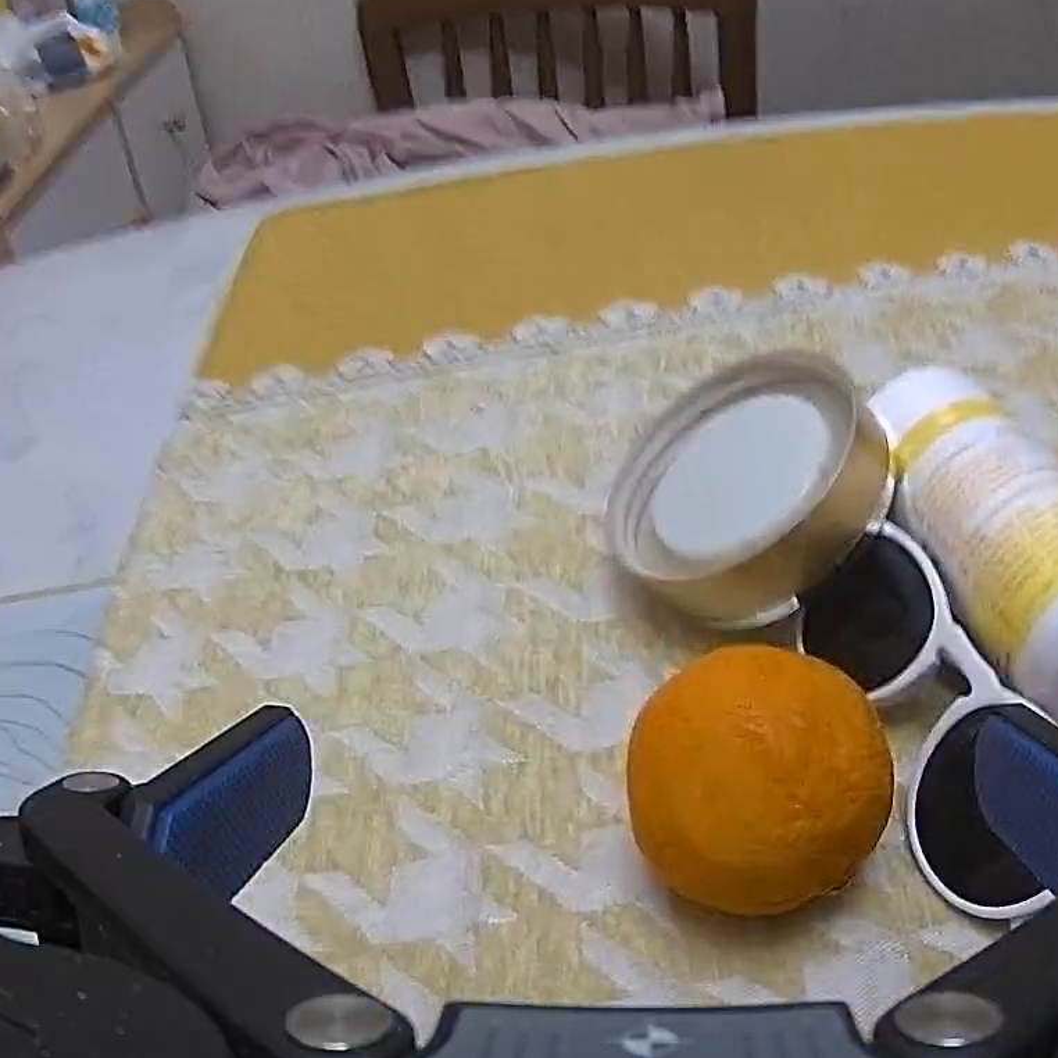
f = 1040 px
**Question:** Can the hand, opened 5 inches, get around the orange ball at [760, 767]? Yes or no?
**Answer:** Yes.

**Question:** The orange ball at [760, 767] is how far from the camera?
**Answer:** The depth is 7.1 inches.

